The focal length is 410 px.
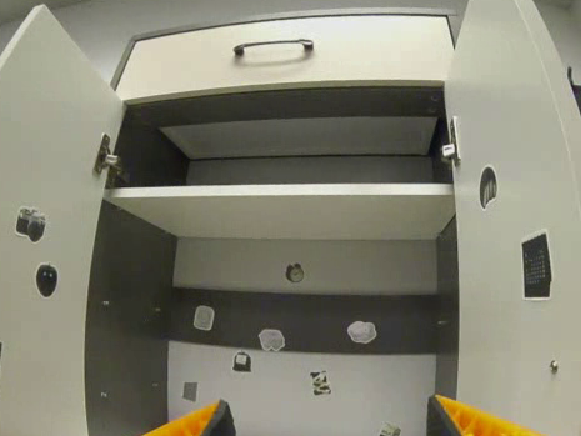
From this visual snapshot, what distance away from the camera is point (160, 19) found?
6.496ft

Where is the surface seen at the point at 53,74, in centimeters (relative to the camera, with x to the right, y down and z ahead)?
(-29.0, -19.4, 39.3)

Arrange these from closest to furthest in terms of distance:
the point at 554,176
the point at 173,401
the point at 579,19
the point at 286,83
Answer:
the point at 554,176, the point at 286,83, the point at 173,401, the point at 579,19

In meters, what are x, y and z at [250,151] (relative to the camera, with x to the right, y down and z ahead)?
(-0.080, -0.147, 0.774)

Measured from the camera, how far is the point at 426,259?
0.718m

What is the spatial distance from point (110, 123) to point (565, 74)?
56.0cm

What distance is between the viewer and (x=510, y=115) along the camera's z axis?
0.244 metres

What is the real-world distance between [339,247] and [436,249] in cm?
18.6

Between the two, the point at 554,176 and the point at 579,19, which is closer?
the point at 554,176

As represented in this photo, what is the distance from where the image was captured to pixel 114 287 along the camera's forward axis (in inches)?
22.54

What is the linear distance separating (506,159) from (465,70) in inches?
6.32

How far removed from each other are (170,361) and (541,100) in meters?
0.776

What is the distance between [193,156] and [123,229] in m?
0.276

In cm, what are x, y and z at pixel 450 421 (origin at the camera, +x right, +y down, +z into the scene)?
(5.5, 8.2, 11.6)

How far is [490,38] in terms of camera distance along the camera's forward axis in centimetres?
26.5

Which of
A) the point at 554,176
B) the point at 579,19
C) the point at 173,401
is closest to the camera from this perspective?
the point at 554,176

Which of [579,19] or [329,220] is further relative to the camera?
[579,19]

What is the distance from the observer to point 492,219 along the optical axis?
29.4cm

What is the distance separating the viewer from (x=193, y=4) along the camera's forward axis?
79.12 inches

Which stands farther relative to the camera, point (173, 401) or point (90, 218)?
point (173, 401)

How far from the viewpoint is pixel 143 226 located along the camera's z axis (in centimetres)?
66.3

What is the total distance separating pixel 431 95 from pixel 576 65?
1905 millimetres

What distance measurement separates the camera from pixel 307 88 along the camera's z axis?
0.509m
